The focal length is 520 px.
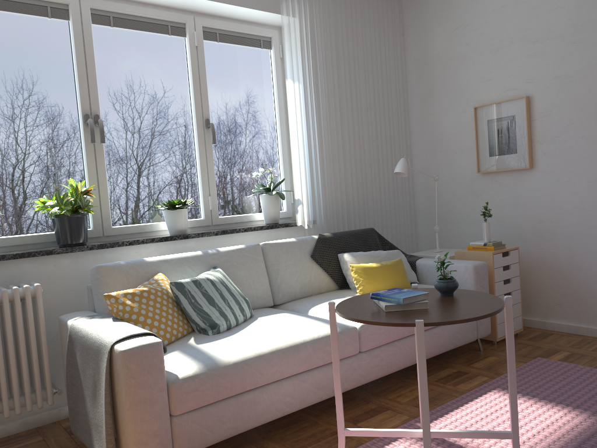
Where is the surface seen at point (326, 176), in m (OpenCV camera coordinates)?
(0.21, -0.43, 3.92)

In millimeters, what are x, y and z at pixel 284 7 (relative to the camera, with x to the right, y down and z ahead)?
(-102, -1608, 3695)

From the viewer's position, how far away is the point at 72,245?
9.48 feet

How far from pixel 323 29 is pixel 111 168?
1885 mm

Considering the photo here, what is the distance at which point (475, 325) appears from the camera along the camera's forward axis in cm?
331

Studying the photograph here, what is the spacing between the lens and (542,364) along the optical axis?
3.07 m

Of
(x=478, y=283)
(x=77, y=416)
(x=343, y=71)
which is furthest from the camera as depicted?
(x=343, y=71)

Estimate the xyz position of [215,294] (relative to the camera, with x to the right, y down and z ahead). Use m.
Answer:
(-0.43, 0.32, 2.68)

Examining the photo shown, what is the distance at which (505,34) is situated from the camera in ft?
12.7

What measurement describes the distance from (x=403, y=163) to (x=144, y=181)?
1844 mm

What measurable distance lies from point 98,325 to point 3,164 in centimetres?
127

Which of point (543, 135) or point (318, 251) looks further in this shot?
point (543, 135)

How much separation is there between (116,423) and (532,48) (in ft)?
11.8

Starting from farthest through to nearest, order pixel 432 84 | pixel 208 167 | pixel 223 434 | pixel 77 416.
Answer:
pixel 432 84
pixel 208 167
pixel 77 416
pixel 223 434

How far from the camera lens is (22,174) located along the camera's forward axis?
9.68 ft

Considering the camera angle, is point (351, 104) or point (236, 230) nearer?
point (236, 230)

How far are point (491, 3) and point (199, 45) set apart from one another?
2.23 metres

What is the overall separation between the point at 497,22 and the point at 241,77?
1.97 metres

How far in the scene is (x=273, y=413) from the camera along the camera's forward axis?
7.64 ft

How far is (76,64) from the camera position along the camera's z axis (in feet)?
10.2

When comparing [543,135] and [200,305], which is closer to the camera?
[200,305]

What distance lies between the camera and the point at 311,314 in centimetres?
301

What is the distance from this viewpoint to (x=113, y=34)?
3.27 meters
